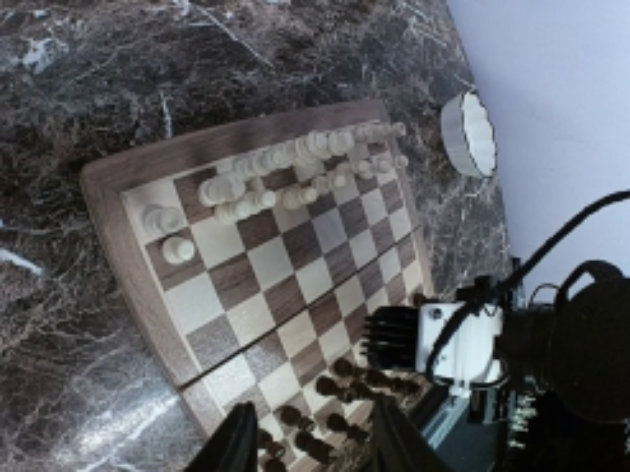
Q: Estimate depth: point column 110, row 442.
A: 0.174 m.
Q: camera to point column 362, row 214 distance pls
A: 0.297 m.
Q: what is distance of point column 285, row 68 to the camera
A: 0.279 m.
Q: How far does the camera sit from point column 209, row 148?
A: 0.207 m.
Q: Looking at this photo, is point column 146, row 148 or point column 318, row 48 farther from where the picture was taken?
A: Point column 318, row 48.
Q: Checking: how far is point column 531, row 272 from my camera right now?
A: 0.697 m.
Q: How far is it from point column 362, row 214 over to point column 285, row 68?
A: 0.150 m.
